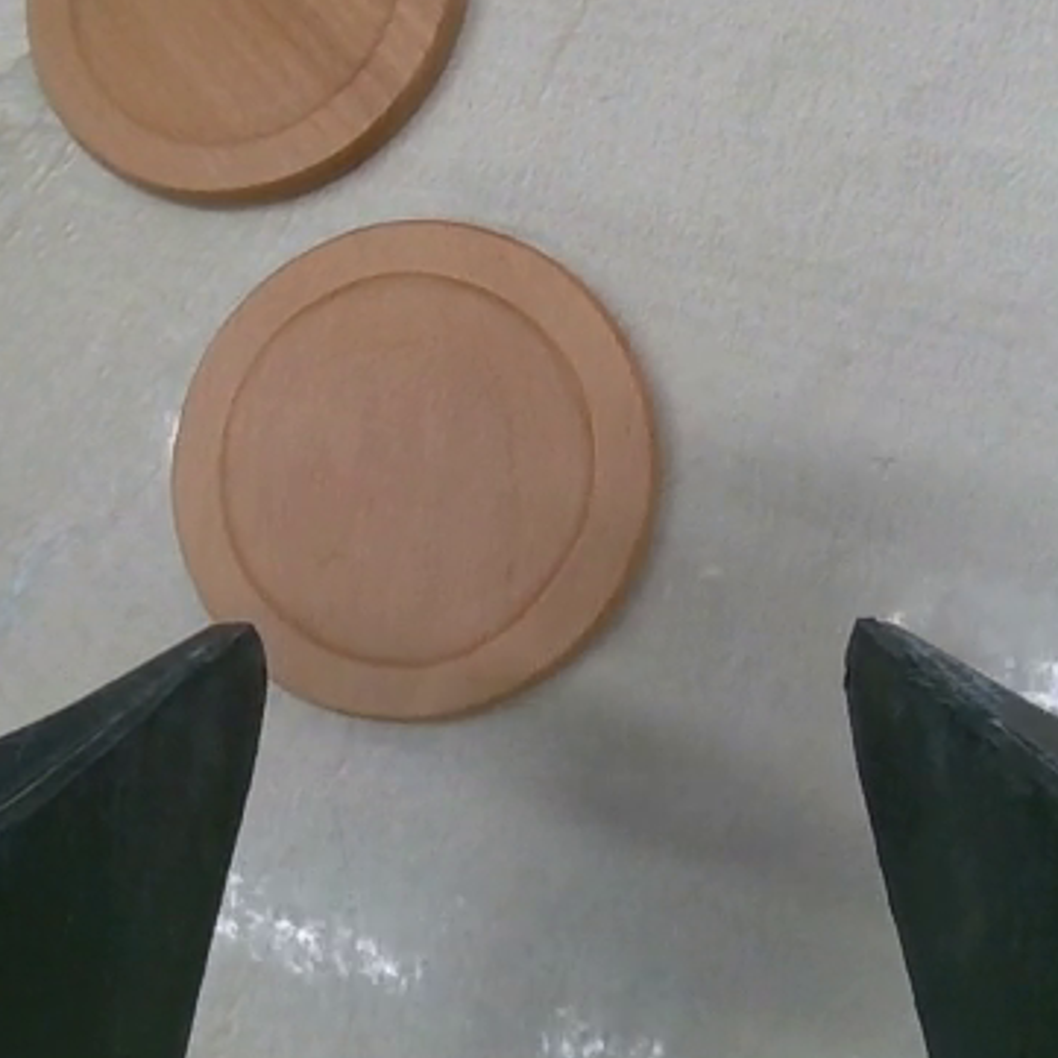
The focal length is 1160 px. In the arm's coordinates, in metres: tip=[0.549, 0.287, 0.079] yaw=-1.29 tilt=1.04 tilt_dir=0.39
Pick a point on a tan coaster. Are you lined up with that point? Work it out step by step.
Tan coaster: pixel (414, 476)
Spot straight below the gripper: (611, 659)
Offset right in the image ≈ -0.035 m
Offset up in the image ≈ 0.032 m
Image right, in the arm's axes = (cos(yaw), sin(yaw)) = (cos(-1.29), sin(-1.29)) = (0.277, -0.961)
Image up, in the arm's axes = (-sin(yaw), cos(yaw)) = (0.961, 0.277)
Move = offset right * image right + offset up * image up = -0.035 * (0.277, -0.961) + 0.032 * (0.961, 0.277) = (0.021, 0.042) m
Target = tip + move = (0.549, 0.287) + (0.021, 0.042) = (0.570, 0.329) m
Length of the move = sqrt(0.021^2 + 0.042^2) = 0.047 m
Lined up (within 0.02 m)? 0.047 >= 0.02, so no
